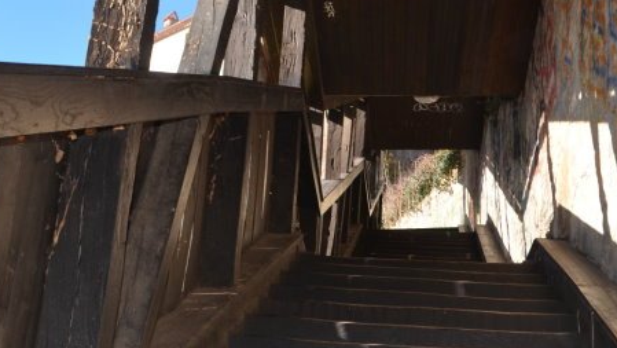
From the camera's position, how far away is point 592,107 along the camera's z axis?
13.0 ft

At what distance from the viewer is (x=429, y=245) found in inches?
366

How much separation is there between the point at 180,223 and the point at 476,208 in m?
9.15

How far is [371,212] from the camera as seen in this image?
1101 centimetres

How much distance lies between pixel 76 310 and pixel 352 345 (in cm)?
129

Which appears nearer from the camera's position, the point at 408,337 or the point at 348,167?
the point at 408,337

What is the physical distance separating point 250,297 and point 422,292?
41.6 inches

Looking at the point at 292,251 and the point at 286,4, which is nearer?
the point at 292,251

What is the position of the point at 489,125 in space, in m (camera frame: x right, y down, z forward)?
(2.43, -0.65, 9.38)

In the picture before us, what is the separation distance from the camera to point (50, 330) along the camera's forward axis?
176cm

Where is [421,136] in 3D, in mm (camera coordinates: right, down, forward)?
(1763, -578, 11036)

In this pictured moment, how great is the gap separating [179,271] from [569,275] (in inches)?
72.7

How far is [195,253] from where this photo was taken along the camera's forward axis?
9.77 ft

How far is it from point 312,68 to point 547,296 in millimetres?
3617

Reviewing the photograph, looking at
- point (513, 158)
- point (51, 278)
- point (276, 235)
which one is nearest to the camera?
point (51, 278)

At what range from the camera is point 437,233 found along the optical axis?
10.9m

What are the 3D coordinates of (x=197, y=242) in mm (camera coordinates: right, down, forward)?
(-447, 287, 2999)

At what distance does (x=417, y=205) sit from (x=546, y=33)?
11840mm

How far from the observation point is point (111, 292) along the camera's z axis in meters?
1.81

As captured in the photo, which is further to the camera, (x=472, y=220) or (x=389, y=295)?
(x=472, y=220)

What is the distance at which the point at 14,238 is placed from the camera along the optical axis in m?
1.67

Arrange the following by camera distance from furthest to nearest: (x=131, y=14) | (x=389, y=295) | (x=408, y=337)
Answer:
(x=389, y=295) → (x=408, y=337) → (x=131, y=14)

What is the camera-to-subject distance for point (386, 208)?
1807cm
